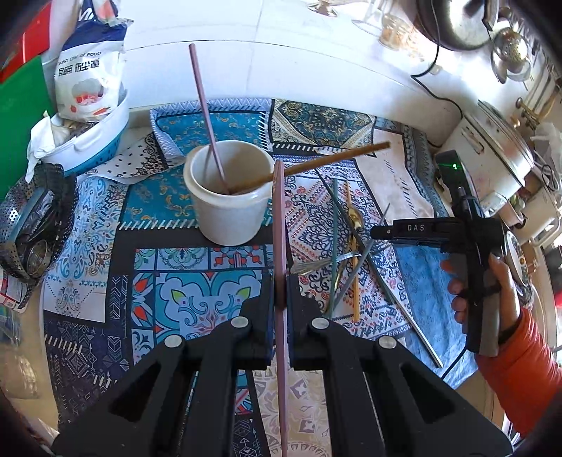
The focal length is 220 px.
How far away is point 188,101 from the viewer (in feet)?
1.029

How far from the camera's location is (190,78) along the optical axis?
29.9cm

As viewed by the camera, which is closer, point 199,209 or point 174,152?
point 199,209

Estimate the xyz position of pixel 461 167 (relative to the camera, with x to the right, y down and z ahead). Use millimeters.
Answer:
(161, -53, 138)

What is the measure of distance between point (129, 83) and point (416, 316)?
63.0cm

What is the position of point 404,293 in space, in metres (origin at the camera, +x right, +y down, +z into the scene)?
(0.183, 0.099, 0.274)

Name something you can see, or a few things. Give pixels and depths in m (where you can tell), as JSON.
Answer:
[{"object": "perforated black metal steamer", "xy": [35, 225]}, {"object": "printed food bag", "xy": [88, 70]}, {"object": "patchwork-patterned cloth", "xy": [197, 295], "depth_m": 0.217}, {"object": "white-and-blue basket", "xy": [95, 141]}, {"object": "green board", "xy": [21, 116]}, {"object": "white rice cooker", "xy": [492, 148]}]

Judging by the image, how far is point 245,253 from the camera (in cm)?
25.7

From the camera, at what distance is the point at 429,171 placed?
0.447 meters

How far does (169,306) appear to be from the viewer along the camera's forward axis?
0.203 metres

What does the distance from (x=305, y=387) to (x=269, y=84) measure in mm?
471

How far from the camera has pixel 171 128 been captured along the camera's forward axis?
34.9 centimetres

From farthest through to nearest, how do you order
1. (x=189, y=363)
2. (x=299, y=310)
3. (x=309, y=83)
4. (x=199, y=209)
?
1. (x=309, y=83)
2. (x=199, y=209)
3. (x=299, y=310)
4. (x=189, y=363)

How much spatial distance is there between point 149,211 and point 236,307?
17.4cm

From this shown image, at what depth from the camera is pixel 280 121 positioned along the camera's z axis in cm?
40.2

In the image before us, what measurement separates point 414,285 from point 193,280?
12.47 inches

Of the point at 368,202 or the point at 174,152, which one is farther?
the point at 368,202

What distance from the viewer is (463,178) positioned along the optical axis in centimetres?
13.5
